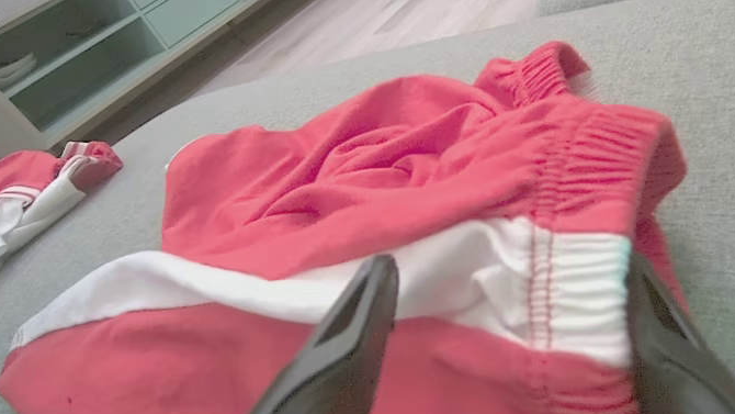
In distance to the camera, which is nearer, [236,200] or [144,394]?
[144,394]

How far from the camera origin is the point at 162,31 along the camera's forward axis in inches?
86.92

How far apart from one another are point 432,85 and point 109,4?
2.195m

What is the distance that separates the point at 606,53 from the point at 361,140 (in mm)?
134

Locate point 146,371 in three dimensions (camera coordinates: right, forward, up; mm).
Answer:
(-73, 202, -56)

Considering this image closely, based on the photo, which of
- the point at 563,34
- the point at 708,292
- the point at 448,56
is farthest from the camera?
the point at 448,56

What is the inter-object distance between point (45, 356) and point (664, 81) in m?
0.280

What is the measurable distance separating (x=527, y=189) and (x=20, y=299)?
1.268ft

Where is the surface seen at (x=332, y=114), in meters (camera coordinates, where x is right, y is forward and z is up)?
(-0.016, 0.292, 0.047)

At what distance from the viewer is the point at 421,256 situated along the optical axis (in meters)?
0.117

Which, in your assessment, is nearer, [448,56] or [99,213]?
[448,56]

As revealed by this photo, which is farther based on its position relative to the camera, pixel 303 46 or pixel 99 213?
pixel 303 46

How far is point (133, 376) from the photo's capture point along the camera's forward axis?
204 mm

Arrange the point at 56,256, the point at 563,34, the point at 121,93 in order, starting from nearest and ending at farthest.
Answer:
the point at 563,34, the point at 56,256, the point at 121,93

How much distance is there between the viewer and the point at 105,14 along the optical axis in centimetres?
214.7

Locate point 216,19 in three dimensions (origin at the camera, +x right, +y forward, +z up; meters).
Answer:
(-0.578, 2.358, 0.743)

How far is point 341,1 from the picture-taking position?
2.494m

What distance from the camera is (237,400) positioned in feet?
0.605

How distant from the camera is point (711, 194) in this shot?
158 millimetres

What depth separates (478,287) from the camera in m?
0.105

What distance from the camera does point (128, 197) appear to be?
1.440ft

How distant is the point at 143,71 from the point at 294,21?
0.709 m

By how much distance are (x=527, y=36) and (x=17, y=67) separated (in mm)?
2029
